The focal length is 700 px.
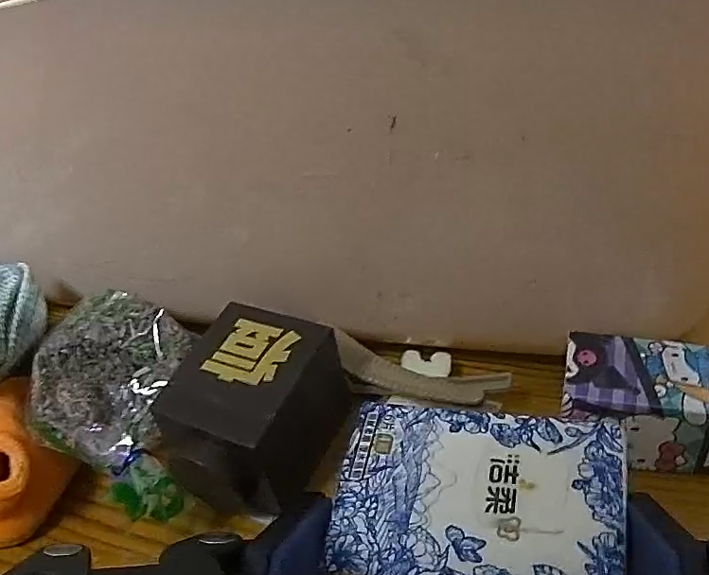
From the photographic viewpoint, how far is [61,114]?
0.162 m

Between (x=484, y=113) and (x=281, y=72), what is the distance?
0.135 ft

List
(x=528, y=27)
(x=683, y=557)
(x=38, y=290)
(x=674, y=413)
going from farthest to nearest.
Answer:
(x=38, y=290), (x=674, y=413), (x=528, y=27), (x=683, y=557)

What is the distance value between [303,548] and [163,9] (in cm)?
10.6

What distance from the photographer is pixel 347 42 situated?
0.130 meters

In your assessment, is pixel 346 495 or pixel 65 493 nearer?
pixel 346 495

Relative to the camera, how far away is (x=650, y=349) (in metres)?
0.164

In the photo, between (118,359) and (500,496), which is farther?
(118,359)

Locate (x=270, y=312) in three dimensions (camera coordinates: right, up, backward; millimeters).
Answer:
(-24, -7, -197)

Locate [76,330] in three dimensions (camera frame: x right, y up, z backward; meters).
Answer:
(-0.080, -0.011, -0.190)

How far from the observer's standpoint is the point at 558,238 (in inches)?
6.09

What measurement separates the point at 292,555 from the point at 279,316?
8.1cm

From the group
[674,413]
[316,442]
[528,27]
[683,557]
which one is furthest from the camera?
[316,442]

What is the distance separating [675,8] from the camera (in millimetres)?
109

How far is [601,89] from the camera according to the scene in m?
0.125

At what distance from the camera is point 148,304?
0.198m

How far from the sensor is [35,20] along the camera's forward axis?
141mm

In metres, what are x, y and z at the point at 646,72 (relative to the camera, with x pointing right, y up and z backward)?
(0.053, 0.041, -0.120)

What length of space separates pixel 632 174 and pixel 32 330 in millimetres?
165

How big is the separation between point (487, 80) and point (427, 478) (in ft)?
0.252

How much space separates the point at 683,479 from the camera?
0.159 metres

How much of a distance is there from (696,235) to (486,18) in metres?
0.074

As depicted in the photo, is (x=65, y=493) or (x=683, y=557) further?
(x=65, y=493)
